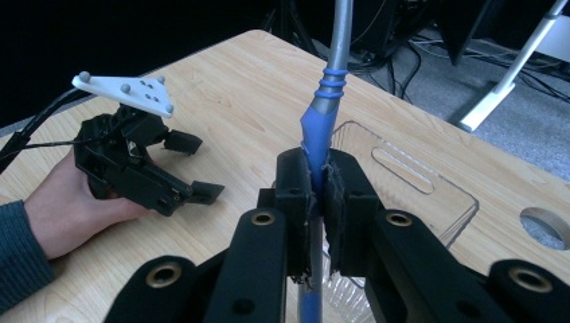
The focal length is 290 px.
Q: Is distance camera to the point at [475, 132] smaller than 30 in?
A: nope
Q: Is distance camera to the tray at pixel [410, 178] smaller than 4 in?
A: nope
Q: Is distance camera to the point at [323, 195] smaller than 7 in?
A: yep
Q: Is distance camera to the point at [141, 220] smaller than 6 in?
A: nope
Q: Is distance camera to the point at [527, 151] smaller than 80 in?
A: yep
